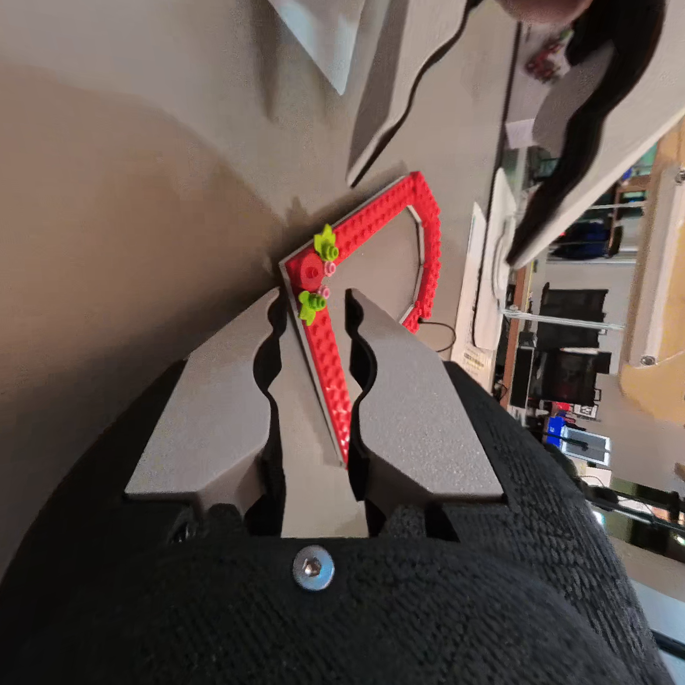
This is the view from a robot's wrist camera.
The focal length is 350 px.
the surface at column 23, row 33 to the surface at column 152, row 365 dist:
87 millimetres
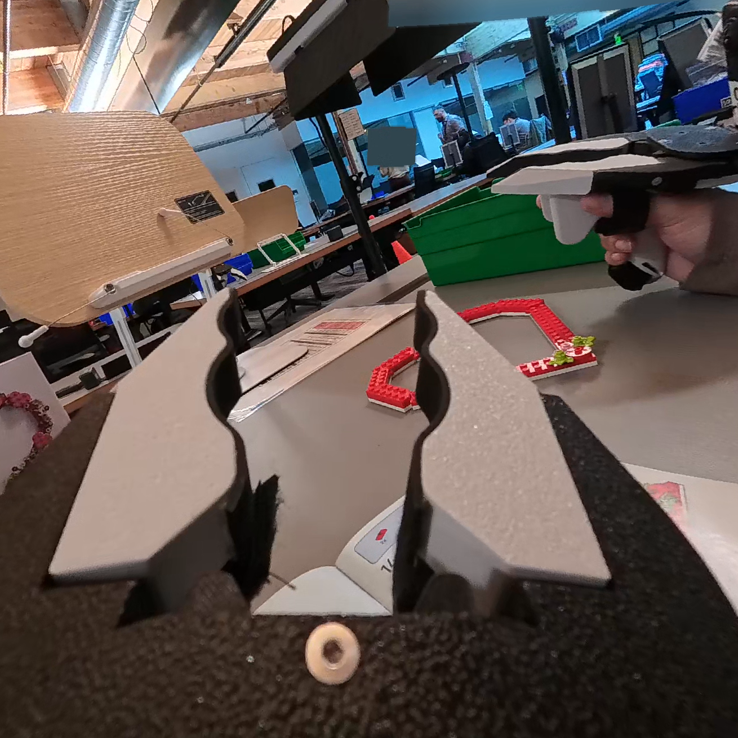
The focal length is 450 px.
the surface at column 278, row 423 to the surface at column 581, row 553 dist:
364 millimetres
